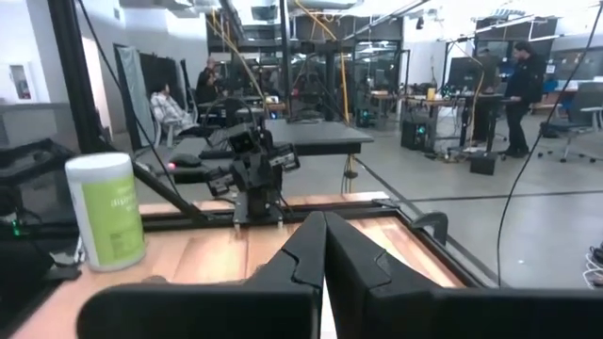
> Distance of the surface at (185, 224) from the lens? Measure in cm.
76.7 centimetres
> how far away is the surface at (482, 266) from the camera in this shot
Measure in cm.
220.8 centimetres
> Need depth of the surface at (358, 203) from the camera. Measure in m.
0.886 metres
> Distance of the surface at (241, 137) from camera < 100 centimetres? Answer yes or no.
Yes
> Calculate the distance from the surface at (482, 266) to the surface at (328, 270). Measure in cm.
259.2 centimetres
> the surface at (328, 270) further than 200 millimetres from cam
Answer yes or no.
No
